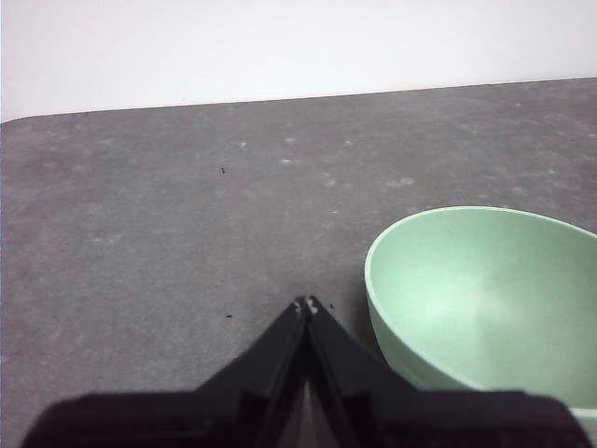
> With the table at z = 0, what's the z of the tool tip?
about 0.122 m
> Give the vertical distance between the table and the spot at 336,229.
about 0.000 m
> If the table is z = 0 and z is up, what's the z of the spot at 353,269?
about 0.000 m
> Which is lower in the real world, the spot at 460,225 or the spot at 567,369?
the spot at 567,369
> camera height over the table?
about 0.216 m
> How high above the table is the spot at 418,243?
about 0.059 m
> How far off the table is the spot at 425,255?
about 0.050 m
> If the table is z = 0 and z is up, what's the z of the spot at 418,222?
about 0.072 m
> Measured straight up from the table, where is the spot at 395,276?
about 0.049 m
